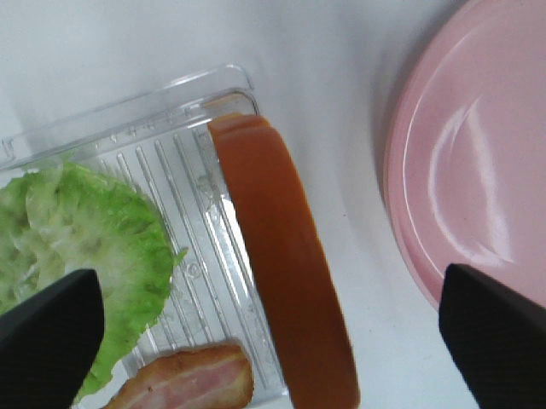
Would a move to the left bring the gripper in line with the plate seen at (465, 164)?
no

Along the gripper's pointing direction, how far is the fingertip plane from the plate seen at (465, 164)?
121 mm

